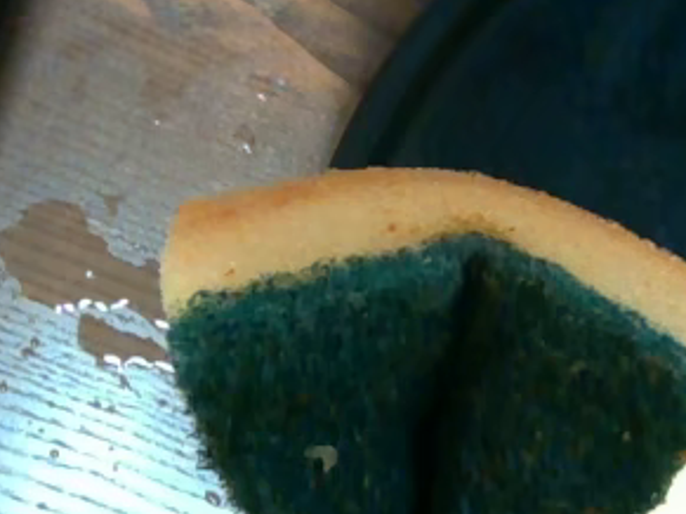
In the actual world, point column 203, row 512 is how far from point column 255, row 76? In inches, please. 5.3 inches
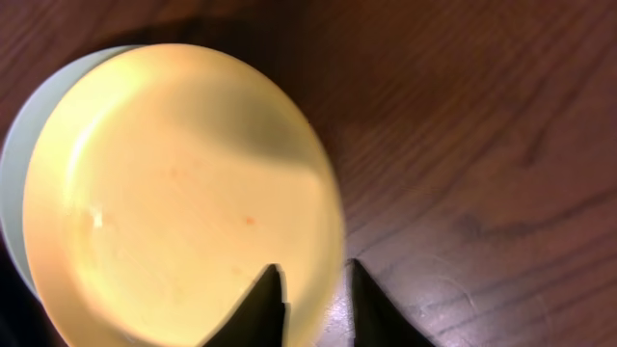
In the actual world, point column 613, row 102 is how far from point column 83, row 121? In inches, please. 12.1 inches
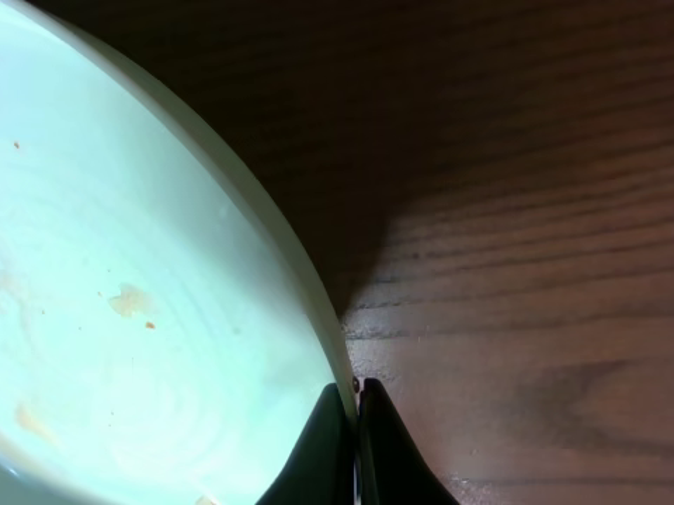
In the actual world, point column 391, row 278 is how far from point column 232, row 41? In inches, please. 3.1 inches
